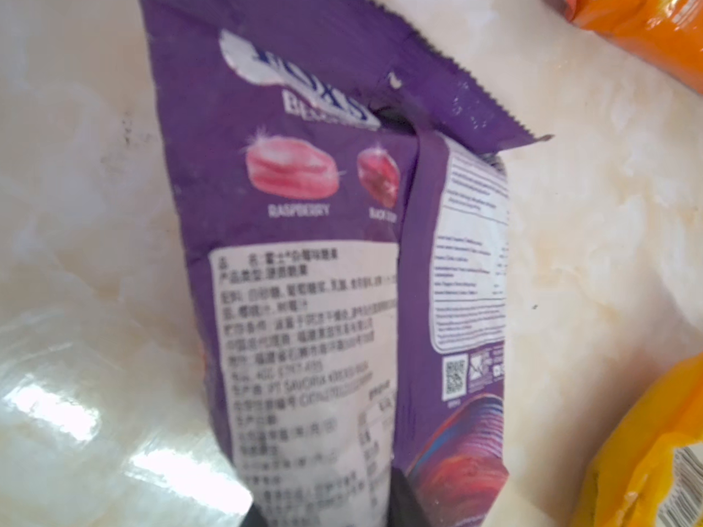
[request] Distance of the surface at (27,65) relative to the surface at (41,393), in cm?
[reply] Close to 8.7 centimetres.
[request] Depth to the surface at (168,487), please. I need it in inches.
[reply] Maybe 4.7 inches.
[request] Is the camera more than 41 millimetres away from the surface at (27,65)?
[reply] Yes
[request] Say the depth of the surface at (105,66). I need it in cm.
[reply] 10.5 centimetres from the camera.
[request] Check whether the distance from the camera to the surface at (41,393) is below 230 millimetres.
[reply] Yes
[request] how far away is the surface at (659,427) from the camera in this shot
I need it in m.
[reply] About 0.170 metres.
